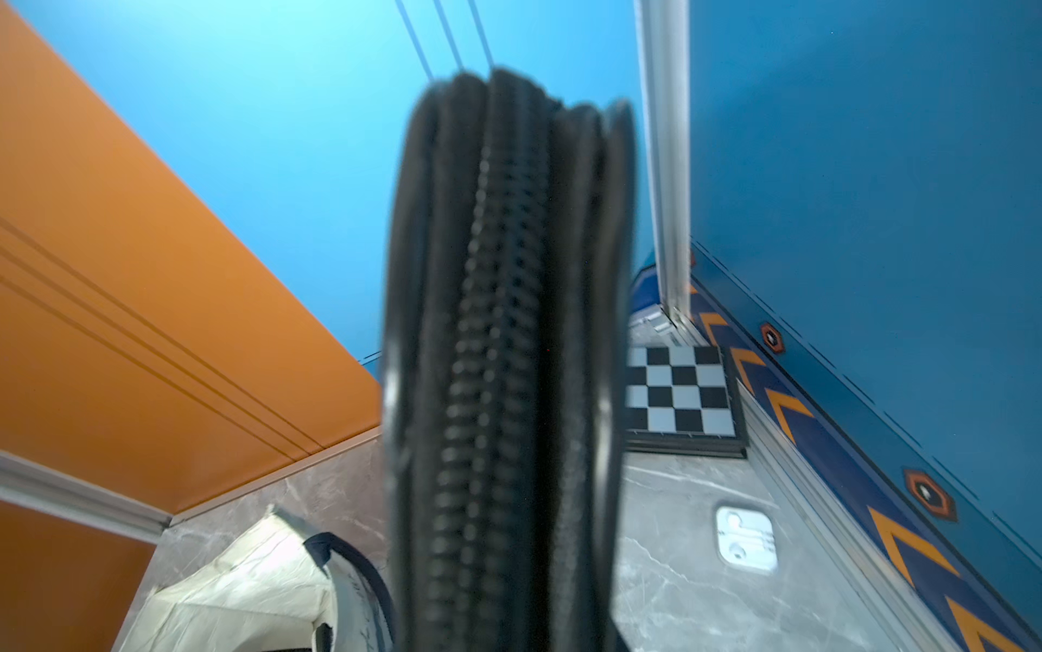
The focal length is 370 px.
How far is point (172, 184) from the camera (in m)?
0.443
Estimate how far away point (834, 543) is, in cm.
42.9
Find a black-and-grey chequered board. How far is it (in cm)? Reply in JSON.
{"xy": [678, 383], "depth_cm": 55.9}
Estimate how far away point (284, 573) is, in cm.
43.4
